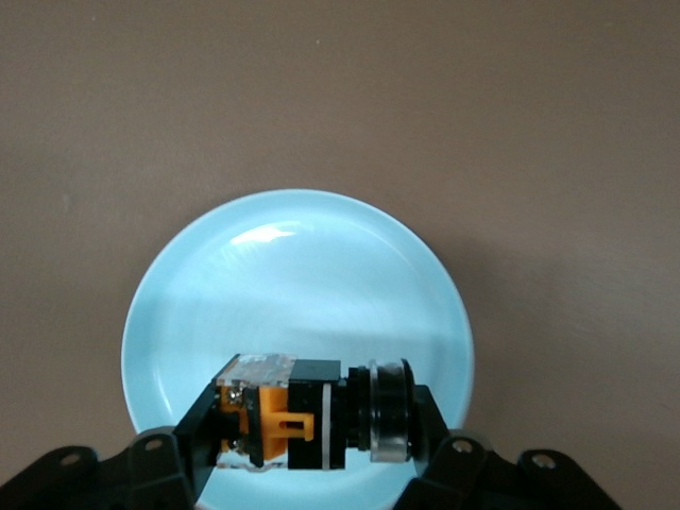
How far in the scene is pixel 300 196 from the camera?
21.5 centimetres

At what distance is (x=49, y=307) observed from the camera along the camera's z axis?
0.749ft

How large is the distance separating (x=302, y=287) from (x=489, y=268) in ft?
0.350

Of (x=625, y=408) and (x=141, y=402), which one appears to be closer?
(x=141, y=402)

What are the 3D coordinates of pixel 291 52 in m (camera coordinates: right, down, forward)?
(-0.028, -0.114, 0.225)

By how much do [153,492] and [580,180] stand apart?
0.249m

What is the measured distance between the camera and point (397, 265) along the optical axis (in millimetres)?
223

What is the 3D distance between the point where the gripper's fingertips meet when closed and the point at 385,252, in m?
0.094

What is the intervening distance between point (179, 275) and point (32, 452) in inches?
5.33

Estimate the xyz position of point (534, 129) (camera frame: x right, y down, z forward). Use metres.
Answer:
(0.108, -0.074, 0.232)

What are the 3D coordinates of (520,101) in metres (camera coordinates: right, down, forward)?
(0.100, -0.089, 0.230)

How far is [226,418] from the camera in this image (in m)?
0.134

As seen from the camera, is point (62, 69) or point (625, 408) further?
point (625, 408)

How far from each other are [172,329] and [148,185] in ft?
0.265

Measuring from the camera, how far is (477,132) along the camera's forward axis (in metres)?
0.231

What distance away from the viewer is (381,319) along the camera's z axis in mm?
227

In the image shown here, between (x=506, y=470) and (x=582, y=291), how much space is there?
0.165 metres

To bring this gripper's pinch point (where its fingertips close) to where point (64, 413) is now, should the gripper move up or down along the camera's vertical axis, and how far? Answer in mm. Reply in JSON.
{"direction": "down", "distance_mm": 26}

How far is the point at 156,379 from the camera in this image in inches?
8.73

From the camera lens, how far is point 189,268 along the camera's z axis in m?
0.221

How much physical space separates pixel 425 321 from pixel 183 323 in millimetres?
132

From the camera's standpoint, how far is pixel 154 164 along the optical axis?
22.6 cm

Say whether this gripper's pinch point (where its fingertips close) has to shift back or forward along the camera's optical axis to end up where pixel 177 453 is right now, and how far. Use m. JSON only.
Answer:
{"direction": "back", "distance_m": 0.057}

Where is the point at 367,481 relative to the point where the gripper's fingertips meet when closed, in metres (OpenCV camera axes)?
(0.024, 0.062, 0.065)
